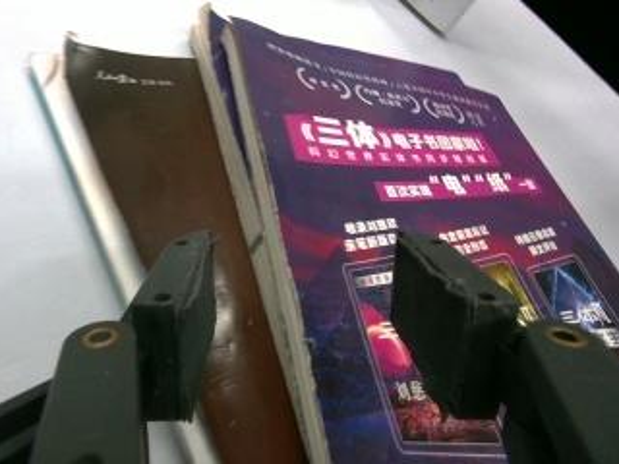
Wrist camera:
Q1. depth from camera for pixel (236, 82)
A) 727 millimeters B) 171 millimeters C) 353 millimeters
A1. B

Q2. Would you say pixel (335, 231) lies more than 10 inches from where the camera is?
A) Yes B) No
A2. B

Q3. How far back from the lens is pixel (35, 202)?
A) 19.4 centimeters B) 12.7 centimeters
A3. B

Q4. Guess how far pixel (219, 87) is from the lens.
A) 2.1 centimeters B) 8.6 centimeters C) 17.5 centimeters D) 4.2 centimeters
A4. C

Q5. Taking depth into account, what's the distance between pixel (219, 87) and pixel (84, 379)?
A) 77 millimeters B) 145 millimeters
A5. B

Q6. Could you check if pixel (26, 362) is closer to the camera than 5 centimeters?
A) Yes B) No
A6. B

